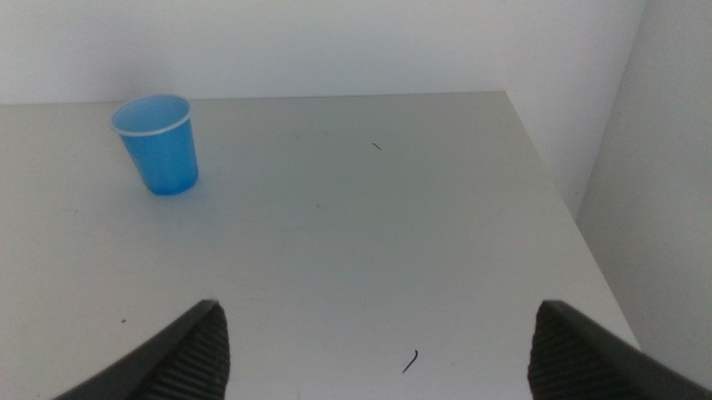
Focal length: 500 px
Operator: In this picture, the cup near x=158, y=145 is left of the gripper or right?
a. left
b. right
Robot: a. left
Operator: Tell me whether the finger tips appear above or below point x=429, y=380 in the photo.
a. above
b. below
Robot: a. above
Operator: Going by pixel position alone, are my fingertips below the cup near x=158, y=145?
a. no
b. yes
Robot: b. yes
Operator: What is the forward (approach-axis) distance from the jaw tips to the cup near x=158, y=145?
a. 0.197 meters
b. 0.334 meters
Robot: b. 0.334 meters
